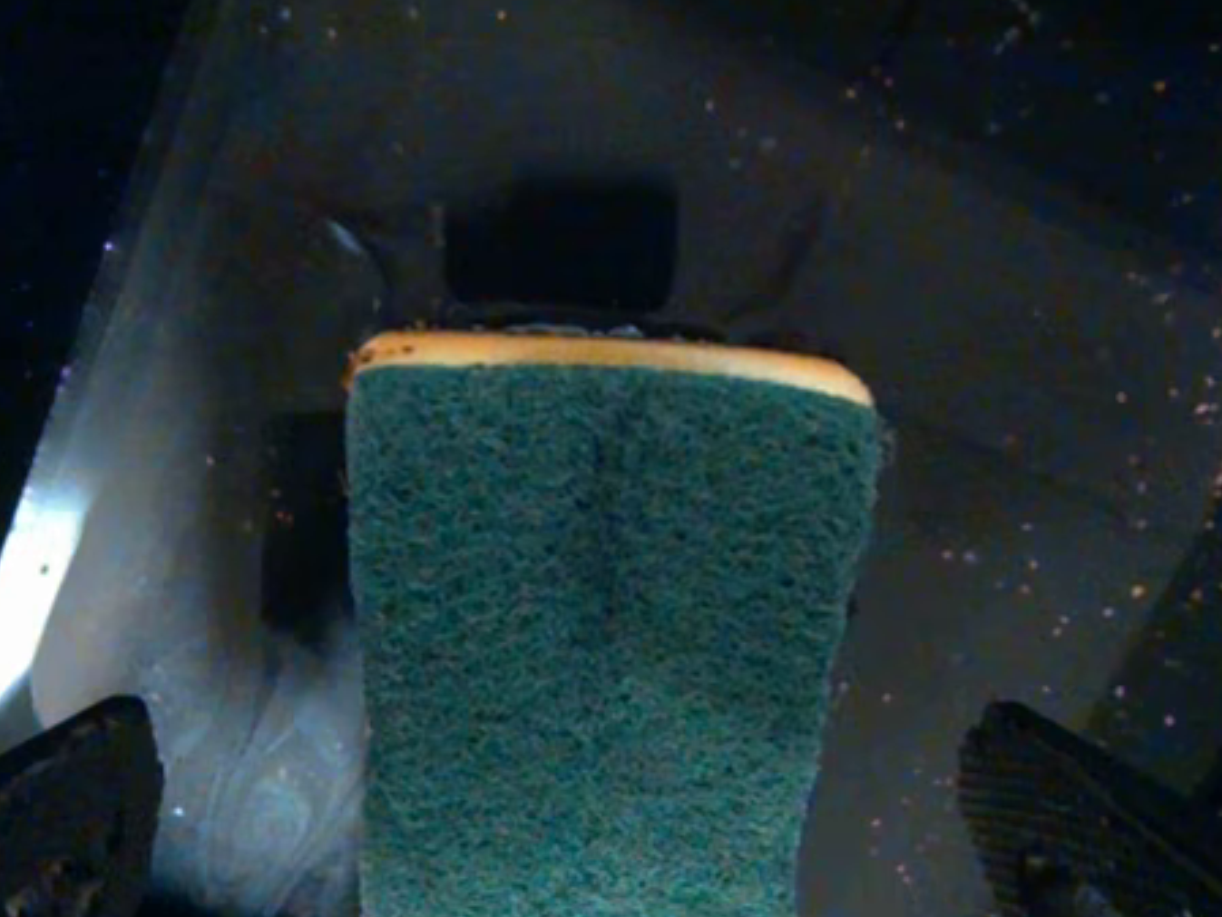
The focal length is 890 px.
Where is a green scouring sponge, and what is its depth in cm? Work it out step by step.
Pixel: (611, 657)
Edge pixels: (360, 627), (845, 627)
Size in the image = 845 − 360 = 485 px
Real size ≈ 5.4 cm
Depth = focal length × real size ÷ size in the image = 890 × 5.4 ÷ 485 = 9.9 cm
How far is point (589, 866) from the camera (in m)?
0.104
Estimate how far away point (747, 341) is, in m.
0.117
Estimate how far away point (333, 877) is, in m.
0.131
